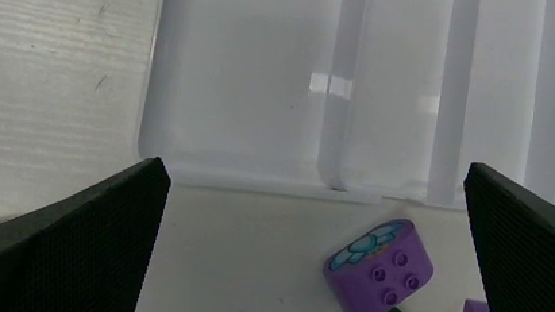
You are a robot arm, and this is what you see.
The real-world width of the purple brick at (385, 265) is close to 5.8 cm.
